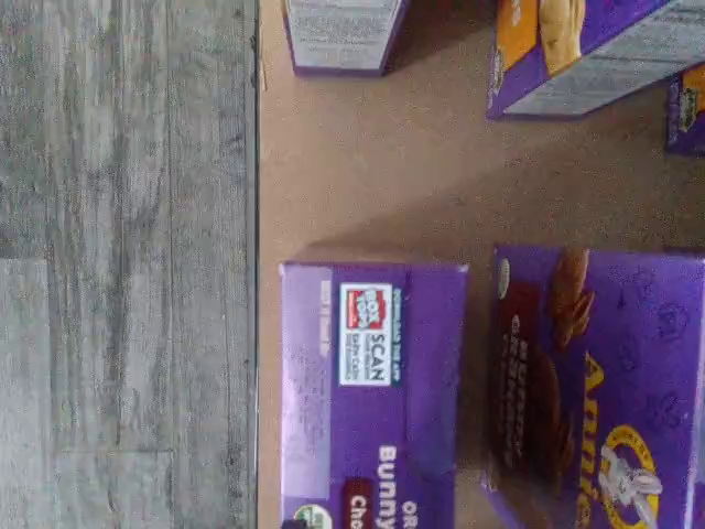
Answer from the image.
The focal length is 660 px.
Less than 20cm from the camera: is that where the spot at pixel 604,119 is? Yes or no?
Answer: No
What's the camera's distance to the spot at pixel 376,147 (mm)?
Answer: 360mm
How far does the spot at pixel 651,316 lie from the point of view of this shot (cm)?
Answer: 19.1cm
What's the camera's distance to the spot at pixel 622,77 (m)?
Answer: 0.262m
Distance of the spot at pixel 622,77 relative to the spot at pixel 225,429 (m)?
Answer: 0.314m
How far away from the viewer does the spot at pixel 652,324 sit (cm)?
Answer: 19.1cm
